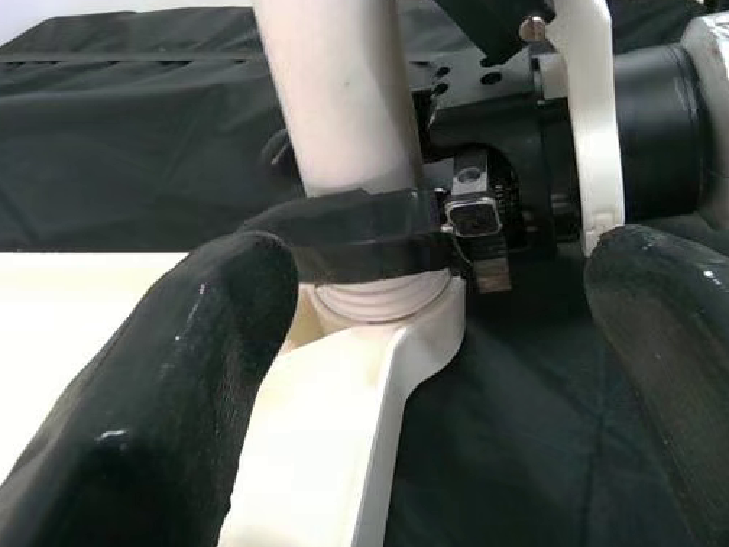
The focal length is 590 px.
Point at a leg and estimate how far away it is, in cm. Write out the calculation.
Position in the image: (327, 36)
Edge pixels: (264, 41), (395, 20)
Span in the image = sqrt((395 - 264)^2 + (41 - 20)^2) = 133 px
Real span: about 3.6 cm
Distance = focal length * real span / span in the image = 590 * 3.6 / 133 = 16.0 cm
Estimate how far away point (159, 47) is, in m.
0.477
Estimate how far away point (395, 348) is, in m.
0.178
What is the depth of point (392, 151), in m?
0.171
